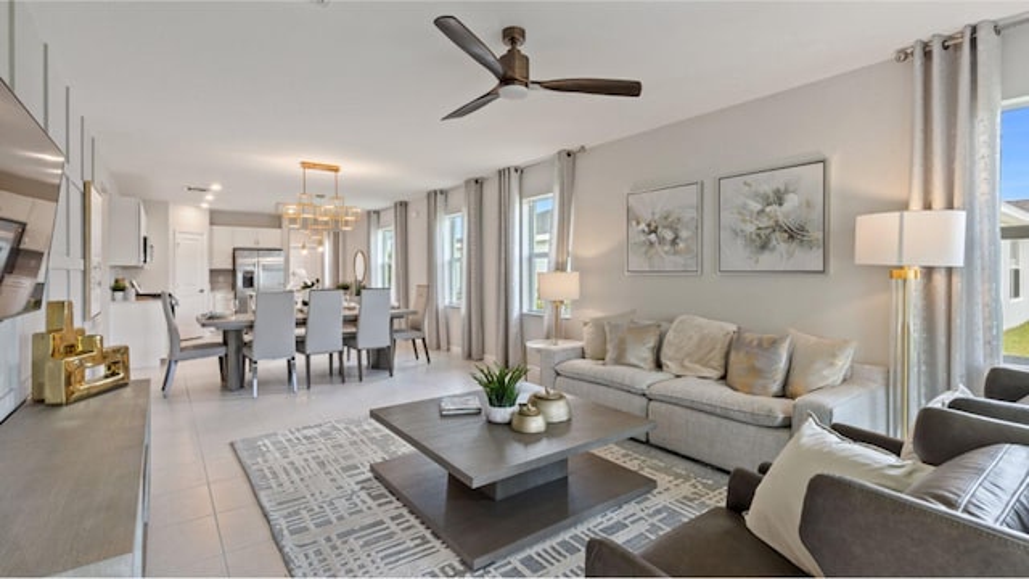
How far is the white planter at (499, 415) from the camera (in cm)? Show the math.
Edges: (484, 410), (517, 409)
True span ≈ 16.8 cm
Span in the image = √((517 - 484)² + (410 - 409)²) = 33 px
Focal length ≈ 470 px
Depth = focal length × true span / span in the image = 470 × 16.8 / 33 = 239.3 cm
